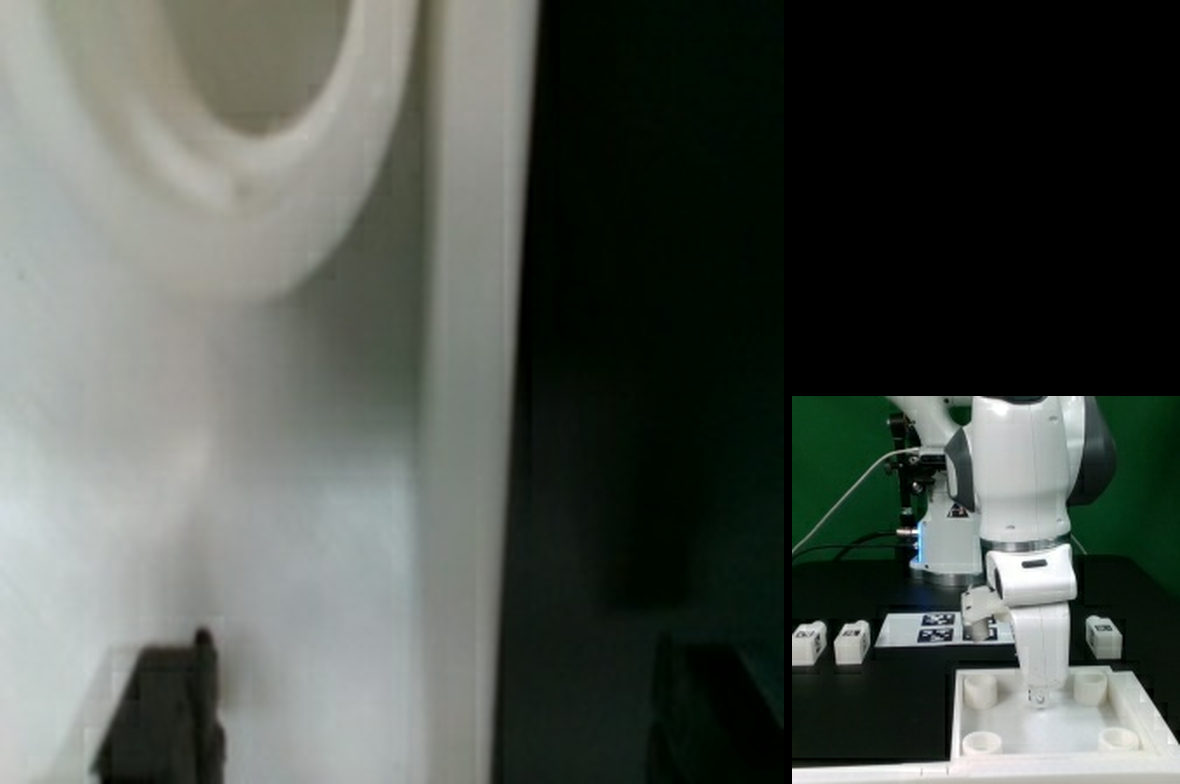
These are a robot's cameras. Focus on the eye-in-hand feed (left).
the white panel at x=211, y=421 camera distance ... 7.8 centimeters
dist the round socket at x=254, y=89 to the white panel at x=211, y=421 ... 2.7 centimeters
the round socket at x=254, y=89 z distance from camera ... 6.8 centimeters
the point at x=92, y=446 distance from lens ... 7.8 centimeters
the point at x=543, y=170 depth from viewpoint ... 6.6 centimeters
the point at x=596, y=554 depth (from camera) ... 7.7 centimeters
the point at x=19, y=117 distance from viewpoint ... 6.7 centimeters
